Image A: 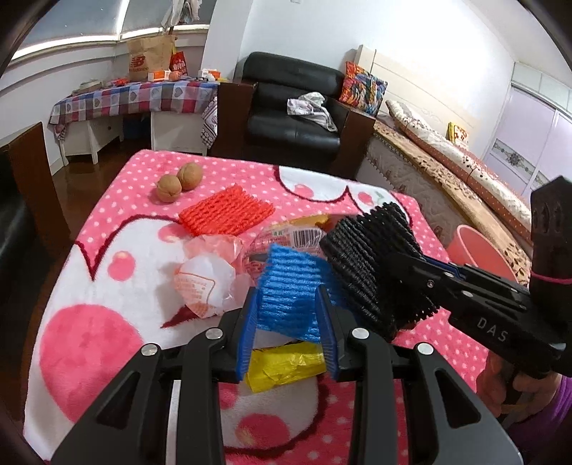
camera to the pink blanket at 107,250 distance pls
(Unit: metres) 0.159m
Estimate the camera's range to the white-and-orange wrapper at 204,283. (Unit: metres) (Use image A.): 0.134m
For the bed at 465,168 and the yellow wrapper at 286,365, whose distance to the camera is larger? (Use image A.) the bed
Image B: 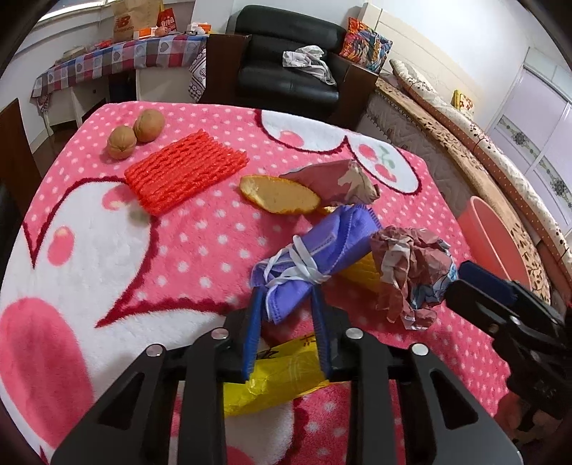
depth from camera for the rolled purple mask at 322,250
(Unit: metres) 0.124m
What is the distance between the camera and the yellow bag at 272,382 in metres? 0.080m
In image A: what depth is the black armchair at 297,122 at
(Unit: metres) 1.144m
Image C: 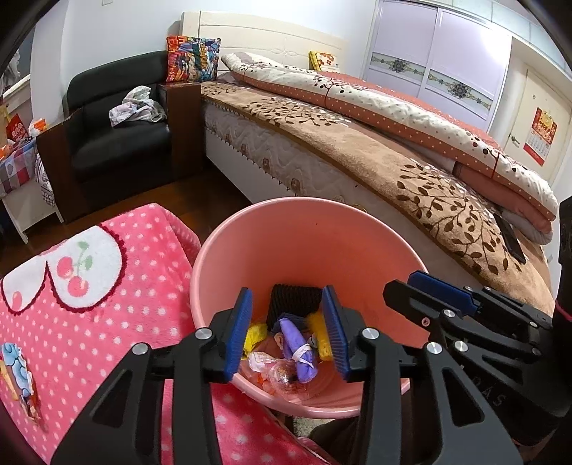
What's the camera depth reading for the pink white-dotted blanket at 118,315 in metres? 0.145m
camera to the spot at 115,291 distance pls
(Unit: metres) 0.159m
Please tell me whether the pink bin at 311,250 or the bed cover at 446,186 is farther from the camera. the bed cover
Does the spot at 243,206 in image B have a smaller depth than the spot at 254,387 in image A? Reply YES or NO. NO
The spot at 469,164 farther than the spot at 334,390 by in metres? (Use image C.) 0.188m
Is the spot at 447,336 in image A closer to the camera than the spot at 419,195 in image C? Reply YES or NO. YES
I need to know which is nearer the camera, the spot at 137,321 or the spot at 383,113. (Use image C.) the spot at 137,321
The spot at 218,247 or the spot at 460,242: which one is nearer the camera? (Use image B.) the spot at 218,247
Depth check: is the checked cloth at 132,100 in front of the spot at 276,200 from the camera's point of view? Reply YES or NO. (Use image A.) NO
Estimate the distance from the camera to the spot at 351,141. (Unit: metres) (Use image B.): 0.271m
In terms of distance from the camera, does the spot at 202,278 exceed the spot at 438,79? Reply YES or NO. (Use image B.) NO
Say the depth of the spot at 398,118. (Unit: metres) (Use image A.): 1.229m
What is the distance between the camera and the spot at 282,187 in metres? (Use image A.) 0.310m
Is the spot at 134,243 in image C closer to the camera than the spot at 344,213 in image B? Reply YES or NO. NO
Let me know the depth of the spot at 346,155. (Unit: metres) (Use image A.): 1.227m
